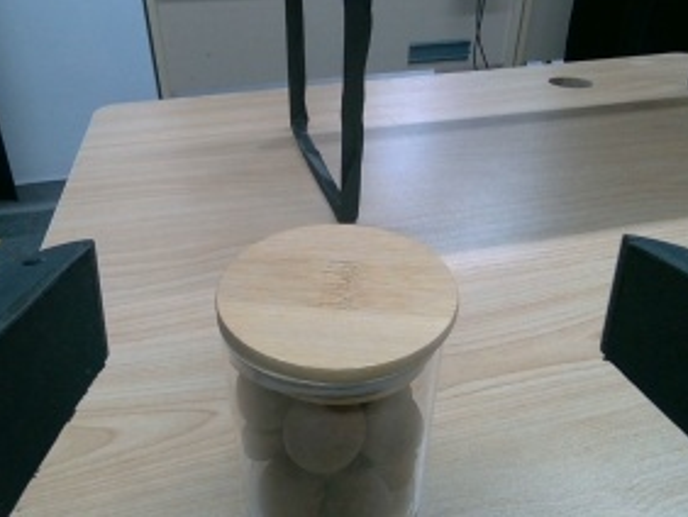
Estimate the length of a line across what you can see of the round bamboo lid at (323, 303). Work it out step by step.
Actual size ≈ 6.7 cm
Edges: (218, 303), (457, 303)
Size in the image = 457 - 218 = 239 px
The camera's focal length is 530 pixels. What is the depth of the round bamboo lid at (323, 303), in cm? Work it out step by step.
Depth = focal length * actual size / size in the image = 530 * 6.7 / 239 = 14.9 cm
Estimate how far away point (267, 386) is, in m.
0.14
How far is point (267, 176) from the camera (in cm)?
44.4
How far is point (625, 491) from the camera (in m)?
0.20
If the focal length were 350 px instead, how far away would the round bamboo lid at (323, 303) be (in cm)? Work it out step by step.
Depth = focal length * actual size / size in the image = 350 * 6.7 / 239 = 9.8 cm
